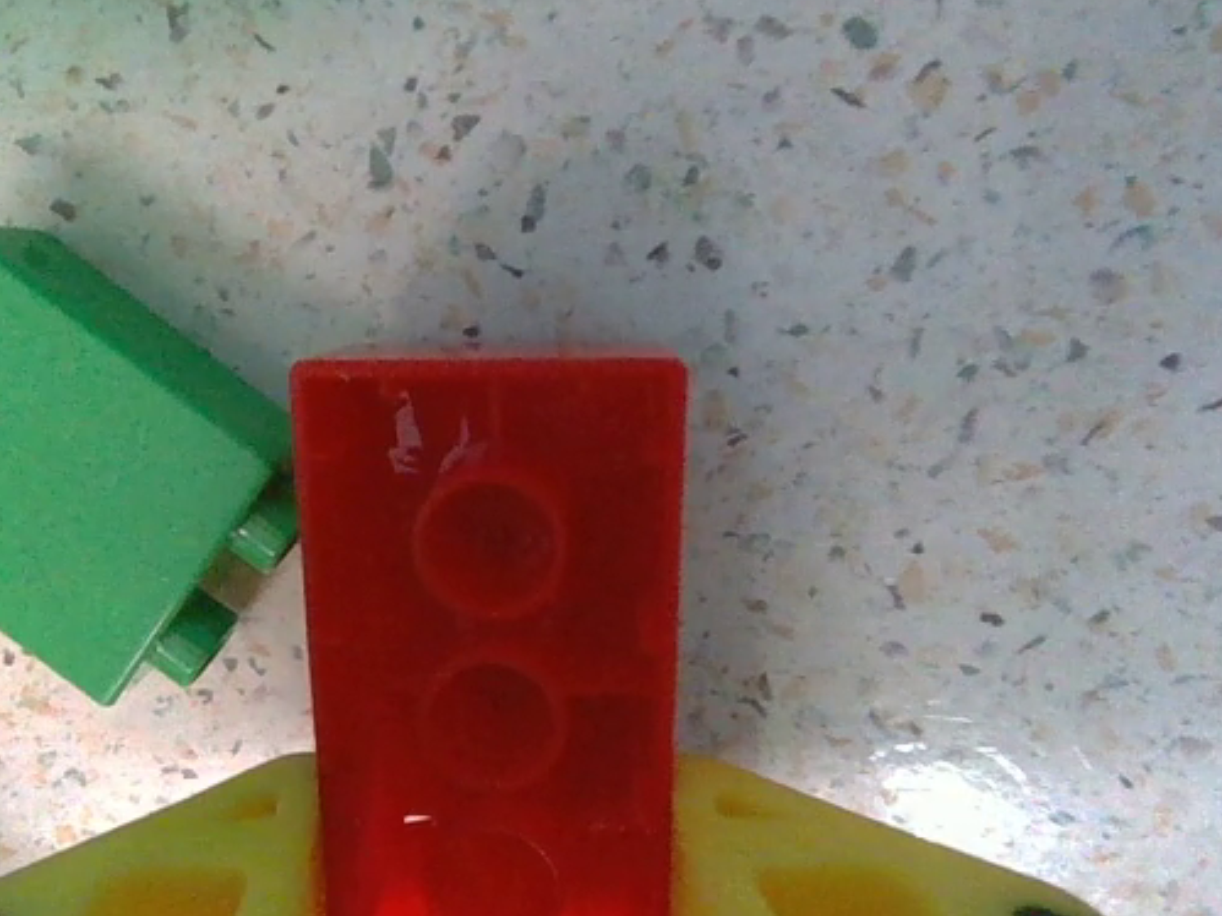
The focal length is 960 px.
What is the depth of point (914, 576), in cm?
9.9
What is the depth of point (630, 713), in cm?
8.0
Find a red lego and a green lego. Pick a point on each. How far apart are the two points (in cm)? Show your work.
Red lego: pixel (491, 495), depth: about 7.7 cm
Green lego: pixel (33, 439), depth: about 9.1 cm
Gap in the image plane: about 4.4 cm
Depth gap = 9.1 - 7.7 = 1.4 cm
Total distance = sqrt(gap in the image plane^2 + depth gap^2) = sqrt(4.4^2 + 1.4^2) = 4.6 cm
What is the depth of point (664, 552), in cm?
7.7
